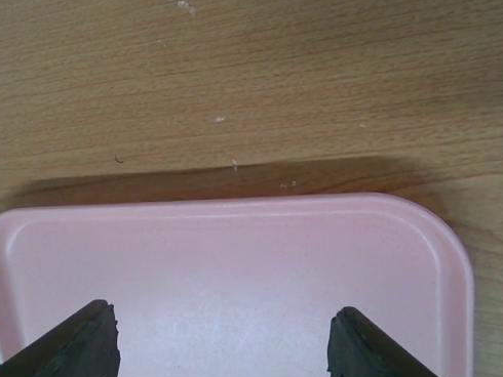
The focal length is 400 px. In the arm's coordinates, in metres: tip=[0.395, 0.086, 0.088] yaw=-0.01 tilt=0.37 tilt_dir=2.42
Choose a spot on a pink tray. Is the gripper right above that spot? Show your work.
Pink tray: pixel (227, 290)
Spot straight below the gripper: (280, 230)
Offset right in the picture ≈ -0.023 m
Offset up in the picture ≈ -0.030 m
Picture right, in the arm's axes = (cos(yaw), sin(yaw)) = (cos(-0.01), sin(-0.01)) = (1.000, -0.010)
Picture up, in the arm's axes = (-sin(yaw), cos(yaw)) = (0.010, 1.000)
Move = offset right × picture right + offset up × picture up = -0.023 × (1.000, -0.010) + (-0.030) × (0.010, 1.000) = (-0.023, -0.030) m
New position = tip + move = (0.395, 0.086) + (-0.023, -0.030) = (0.372, 0.056) m
Length of the move = √((-0.023)² + (-0.030)²) = 0.038 m
Lined up (within 0.02 m)? 0.038 ≥ 0.02, so no
